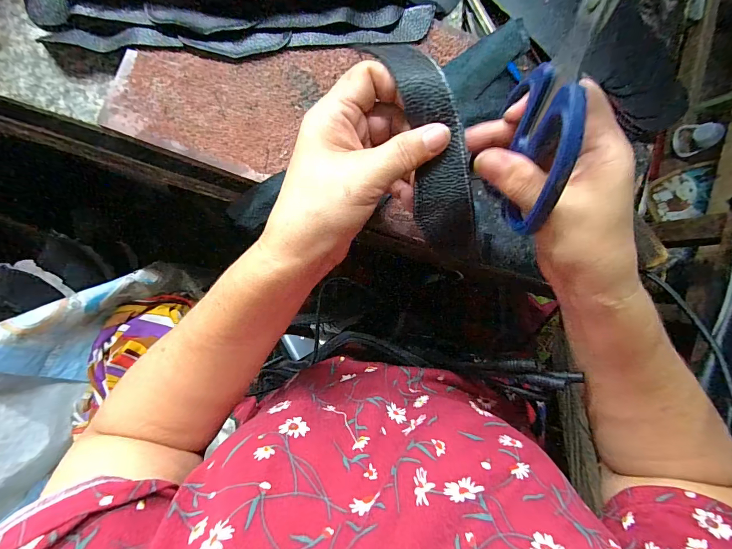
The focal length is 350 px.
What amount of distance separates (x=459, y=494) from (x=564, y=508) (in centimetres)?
6.4

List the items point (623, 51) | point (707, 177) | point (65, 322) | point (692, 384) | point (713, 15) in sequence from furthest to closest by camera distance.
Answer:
point (713, 15) → point (707, 177) → point (65, 322) → point (623, 51) → point (692, 384)

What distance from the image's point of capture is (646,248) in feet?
1.03

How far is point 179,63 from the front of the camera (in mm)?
274

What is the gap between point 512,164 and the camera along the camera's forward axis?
0.19 metres

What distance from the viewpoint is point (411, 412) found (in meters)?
0.28

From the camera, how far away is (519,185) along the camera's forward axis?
19.4cm

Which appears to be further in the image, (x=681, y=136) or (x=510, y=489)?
(x=681, y=136)

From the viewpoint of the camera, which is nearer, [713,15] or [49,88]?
[49,88]

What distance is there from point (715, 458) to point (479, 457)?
0.17 meters

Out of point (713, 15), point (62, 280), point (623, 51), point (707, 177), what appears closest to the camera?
point (623, 51)

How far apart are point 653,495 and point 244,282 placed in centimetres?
30.2

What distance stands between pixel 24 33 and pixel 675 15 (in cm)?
60.5

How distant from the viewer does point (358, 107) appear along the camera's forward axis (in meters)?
0.20

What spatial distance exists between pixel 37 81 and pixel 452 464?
42.6 centimetres

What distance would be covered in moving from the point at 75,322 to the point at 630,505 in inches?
21.34

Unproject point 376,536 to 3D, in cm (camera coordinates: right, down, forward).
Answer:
(0.5, 12.7, 17.1)

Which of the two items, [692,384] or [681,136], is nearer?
[692,384]

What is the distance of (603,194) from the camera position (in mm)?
190

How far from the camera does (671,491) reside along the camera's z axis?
23.5 centimetres

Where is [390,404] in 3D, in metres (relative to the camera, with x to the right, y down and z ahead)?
(0.019, 0.104, 0.283)

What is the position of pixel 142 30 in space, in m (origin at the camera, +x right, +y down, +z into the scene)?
(-0.170, -0.186, 0.269)

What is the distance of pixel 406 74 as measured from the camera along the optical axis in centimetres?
19.6
